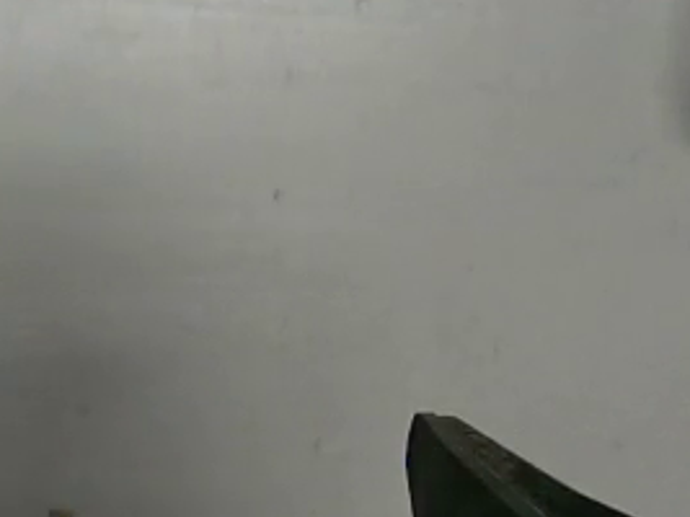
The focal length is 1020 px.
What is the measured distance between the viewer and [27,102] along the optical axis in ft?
0.777

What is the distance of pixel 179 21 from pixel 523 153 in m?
0.096

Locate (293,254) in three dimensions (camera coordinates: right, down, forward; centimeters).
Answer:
(-1.4, -0.1, 26.4)

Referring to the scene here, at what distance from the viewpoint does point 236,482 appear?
272 millimetres

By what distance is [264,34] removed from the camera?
251 millimetres

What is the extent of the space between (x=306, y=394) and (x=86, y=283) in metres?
0.066

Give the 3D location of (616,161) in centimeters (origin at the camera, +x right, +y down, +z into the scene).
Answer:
(7.0, -2.5, 28.7)

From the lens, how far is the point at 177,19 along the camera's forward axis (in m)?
0.244

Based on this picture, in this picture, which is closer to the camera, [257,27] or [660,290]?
[257,27]

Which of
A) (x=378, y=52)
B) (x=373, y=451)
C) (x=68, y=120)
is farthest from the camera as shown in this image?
(x=373, y=451)

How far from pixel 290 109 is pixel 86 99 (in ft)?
0.166

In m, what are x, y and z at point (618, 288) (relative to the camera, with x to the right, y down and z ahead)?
(0.073, 0.009, 0.294)

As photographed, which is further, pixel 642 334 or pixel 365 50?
pixel 642 334

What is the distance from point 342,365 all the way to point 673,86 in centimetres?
11.3

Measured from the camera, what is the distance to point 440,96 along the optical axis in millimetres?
268

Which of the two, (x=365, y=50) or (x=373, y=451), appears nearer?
(x=365, y=50)

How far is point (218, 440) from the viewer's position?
0.879 feet

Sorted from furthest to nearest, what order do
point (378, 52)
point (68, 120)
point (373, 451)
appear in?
point (373, 451)
point (378, 52)
point (68, 120)

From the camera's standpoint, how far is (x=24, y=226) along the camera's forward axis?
242 mm

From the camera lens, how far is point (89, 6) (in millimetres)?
237

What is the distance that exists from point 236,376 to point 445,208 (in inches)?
2.75

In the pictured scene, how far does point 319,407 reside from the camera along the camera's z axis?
27.5cm

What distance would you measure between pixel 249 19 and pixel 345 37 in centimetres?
2.4
